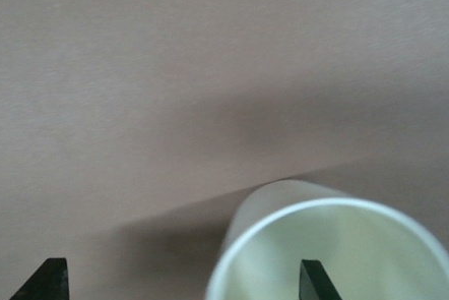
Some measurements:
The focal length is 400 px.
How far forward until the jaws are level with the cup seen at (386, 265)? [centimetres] Something like 1.4 cm.
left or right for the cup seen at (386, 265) It's right for the cup seen at (386, 265).
